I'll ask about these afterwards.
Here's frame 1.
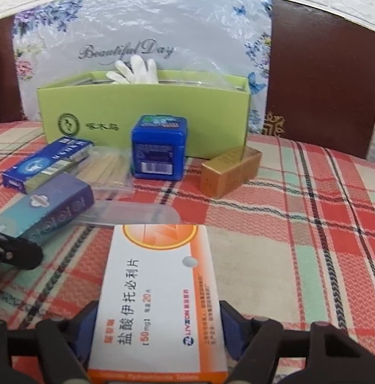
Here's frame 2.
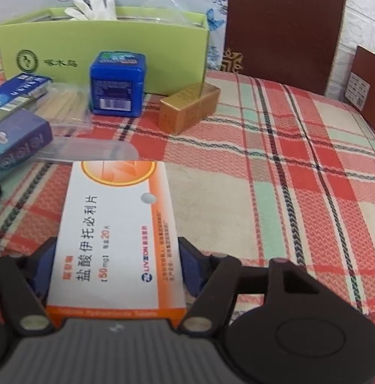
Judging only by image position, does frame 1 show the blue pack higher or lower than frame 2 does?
lower
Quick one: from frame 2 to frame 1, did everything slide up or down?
down
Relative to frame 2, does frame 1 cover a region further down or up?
up
